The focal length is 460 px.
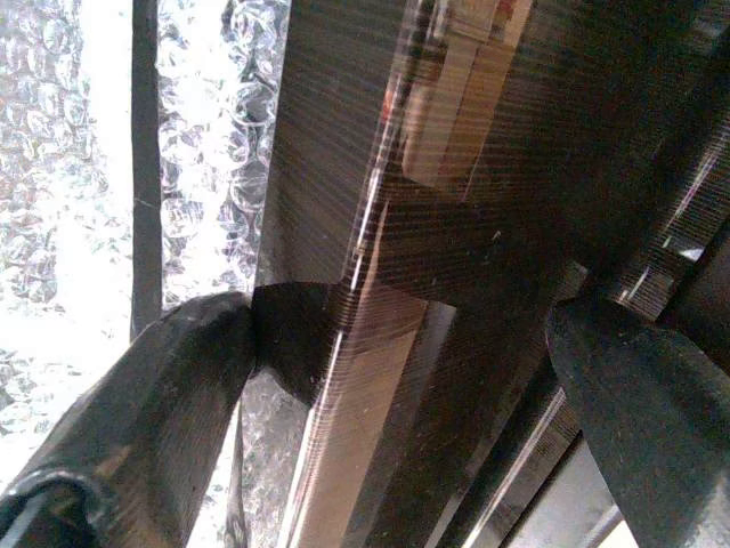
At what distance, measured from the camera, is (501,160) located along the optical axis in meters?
0.071

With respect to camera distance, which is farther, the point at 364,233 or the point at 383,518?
the point at 383,518

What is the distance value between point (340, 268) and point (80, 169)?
7.0cm

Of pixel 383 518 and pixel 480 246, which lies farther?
pixel 383 518

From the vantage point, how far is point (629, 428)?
2.71 inches

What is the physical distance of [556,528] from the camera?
11.5cm

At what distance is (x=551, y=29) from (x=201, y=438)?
7.9 centimetres

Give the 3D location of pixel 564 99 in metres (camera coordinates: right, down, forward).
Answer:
(0.031, -0.027, 0.072)

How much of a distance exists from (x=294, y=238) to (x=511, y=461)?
0.089 m

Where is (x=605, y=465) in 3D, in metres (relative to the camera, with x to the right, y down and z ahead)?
(0.040, 0.032, 0.076)

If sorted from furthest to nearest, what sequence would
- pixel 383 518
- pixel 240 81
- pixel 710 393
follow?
pixel 383 518 > pixel 240 81 > pixel 710 393

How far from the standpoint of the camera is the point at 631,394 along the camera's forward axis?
6.9 centimetres

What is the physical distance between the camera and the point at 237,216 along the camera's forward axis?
0.096 m

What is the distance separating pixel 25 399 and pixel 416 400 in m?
0.105

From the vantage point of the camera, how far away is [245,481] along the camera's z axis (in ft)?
0.381

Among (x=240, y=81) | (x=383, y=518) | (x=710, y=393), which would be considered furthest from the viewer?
(x=383, y=518)

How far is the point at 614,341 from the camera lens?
0.248 feet

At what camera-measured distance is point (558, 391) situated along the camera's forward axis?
110mm

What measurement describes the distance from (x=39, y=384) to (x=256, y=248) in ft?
0.257

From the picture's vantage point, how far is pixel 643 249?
0.330 ft

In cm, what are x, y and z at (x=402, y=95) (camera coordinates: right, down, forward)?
(0.5, -2.2, 5.7)

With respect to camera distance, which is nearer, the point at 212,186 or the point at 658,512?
the point at 658,512
